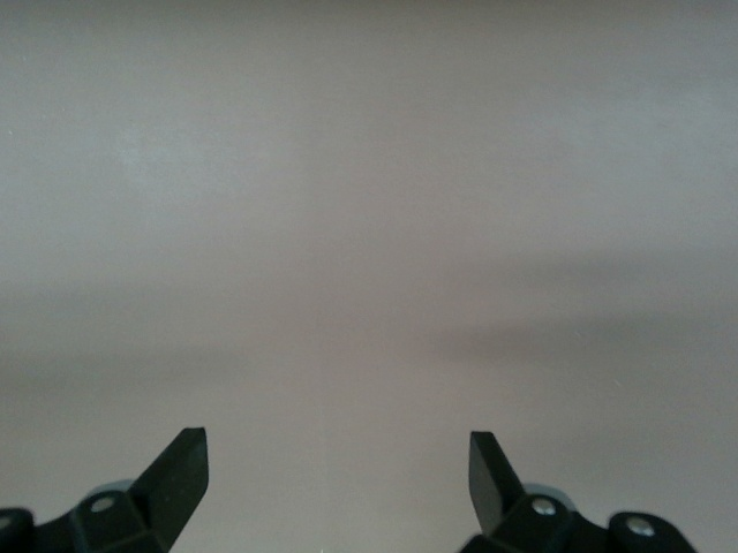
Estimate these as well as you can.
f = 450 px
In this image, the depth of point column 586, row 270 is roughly 19.6 in.
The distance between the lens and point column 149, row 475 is 4.7 in.
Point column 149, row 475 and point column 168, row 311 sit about 17.4 in from each other.
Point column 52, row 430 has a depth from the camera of 21.9 in.
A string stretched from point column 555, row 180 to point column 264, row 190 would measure 12.5 in.
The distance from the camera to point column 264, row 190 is 19.4 in.
